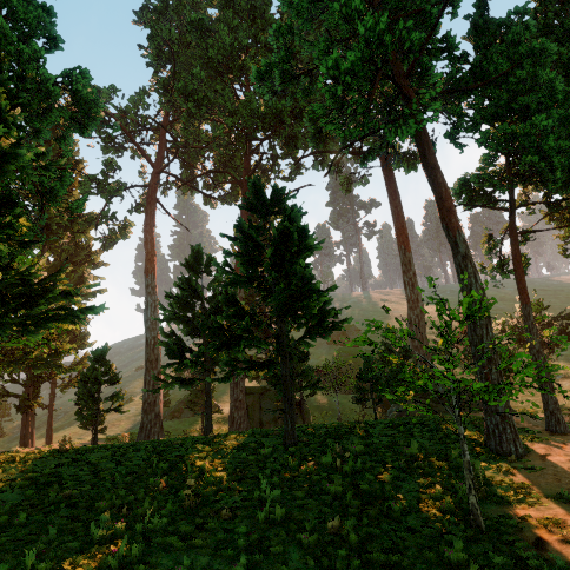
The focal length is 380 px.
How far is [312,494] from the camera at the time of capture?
1001 centimetres

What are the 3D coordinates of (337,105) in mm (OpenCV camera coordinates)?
(3179, -10797, 23118)

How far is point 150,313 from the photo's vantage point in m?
31.1

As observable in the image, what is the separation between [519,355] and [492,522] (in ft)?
12.7

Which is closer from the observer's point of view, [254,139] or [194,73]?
[194,73]

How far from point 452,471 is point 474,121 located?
63.0 ft

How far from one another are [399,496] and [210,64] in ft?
122

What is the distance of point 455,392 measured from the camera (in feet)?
22.4

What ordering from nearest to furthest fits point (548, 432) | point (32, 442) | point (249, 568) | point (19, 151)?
point (249, 568) → point (19, 151) → point (548, 432) → point (32, 442)

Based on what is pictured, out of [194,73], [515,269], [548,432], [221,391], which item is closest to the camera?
[548,432]

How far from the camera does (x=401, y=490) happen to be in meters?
10.3

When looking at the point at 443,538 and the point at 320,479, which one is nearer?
the point at 443,538

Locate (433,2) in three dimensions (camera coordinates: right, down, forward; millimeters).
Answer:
(8665, -16325, 22342)

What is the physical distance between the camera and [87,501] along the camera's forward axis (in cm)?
1064

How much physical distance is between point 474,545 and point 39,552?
8.75 metres

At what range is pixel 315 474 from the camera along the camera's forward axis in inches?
447

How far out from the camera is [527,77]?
1878 centimetres

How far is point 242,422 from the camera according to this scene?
28039 mm

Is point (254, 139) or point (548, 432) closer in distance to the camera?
point (548, 432)

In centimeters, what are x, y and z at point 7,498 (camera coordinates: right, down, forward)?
(-838, 649, 1130)

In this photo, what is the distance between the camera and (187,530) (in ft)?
26.1

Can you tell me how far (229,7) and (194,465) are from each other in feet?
133

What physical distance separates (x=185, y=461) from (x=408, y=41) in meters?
19.2
